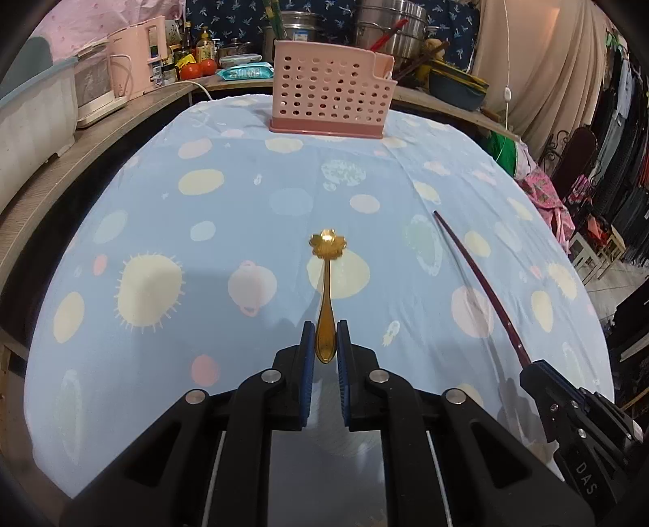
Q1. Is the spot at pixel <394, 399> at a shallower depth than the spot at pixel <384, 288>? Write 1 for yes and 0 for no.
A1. 1

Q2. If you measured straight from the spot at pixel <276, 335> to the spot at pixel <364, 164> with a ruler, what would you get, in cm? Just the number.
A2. 23.0

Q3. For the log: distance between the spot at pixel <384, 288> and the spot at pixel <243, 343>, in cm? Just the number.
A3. 10.6

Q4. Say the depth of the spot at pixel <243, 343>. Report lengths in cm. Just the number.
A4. 14.1

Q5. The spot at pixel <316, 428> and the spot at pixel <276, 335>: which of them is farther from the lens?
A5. spot at pixel <276, 335>

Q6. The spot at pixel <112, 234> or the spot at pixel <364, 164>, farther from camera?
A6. spot at pixel <364, 164>

